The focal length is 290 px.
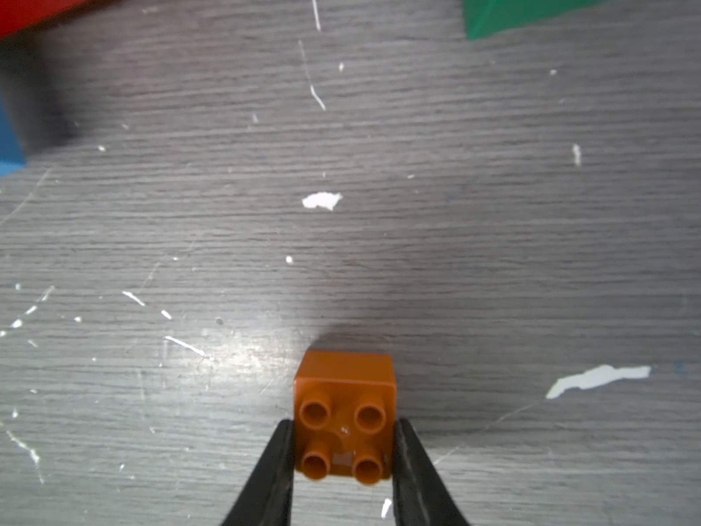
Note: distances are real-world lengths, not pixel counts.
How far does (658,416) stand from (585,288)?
0.050 m

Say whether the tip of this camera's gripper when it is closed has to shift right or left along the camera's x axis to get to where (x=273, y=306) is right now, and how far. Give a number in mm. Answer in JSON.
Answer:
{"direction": "left", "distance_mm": 27}

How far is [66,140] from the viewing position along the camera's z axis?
10.1cm

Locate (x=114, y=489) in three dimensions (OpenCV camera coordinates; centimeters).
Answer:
(-10.2, 9.1, 12.4)

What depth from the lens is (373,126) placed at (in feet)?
0.307

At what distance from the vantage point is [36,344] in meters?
0.116

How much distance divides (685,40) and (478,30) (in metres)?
0.058

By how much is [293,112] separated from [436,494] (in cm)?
10.3

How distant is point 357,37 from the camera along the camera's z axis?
9.0 cm

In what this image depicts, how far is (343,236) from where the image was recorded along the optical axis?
10.0cm

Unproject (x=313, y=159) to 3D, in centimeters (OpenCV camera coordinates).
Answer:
(-1.2, -3.1, 9.6)

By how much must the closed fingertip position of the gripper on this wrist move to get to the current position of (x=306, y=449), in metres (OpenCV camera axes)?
(-0.012, 0.000, -0.009)

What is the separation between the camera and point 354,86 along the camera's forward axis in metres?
0.092

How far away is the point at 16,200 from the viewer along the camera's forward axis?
106 mm

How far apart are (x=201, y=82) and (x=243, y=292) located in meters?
0.066

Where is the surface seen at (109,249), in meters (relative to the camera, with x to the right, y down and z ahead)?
(-0.088, -0.005, 0.106)

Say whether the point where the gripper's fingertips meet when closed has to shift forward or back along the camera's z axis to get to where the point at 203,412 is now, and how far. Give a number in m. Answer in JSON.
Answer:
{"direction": "forward", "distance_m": 0.020}

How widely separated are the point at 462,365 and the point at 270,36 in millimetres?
119

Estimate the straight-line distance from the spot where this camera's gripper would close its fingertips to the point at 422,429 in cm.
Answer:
3.1

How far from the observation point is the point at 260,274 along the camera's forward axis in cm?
10.4

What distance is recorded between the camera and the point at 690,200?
9.0cm

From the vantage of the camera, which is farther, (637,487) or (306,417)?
(637,487)

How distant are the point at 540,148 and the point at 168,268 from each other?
0.130m
